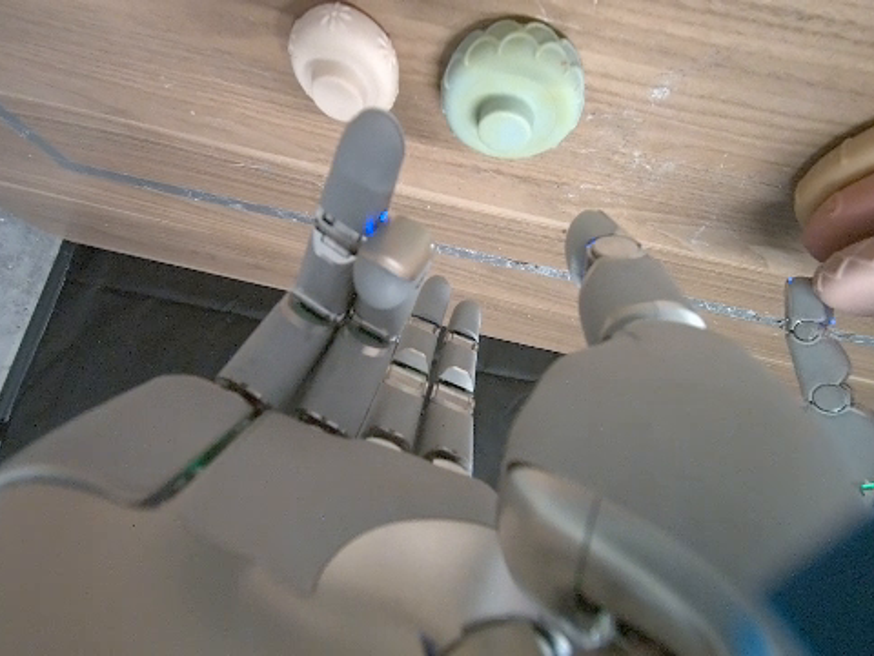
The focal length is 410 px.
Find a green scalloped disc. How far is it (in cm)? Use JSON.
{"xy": [514, 84], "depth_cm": 16.5}
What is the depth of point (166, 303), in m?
0.60
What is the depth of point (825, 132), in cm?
17.9
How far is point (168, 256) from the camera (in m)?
0.56
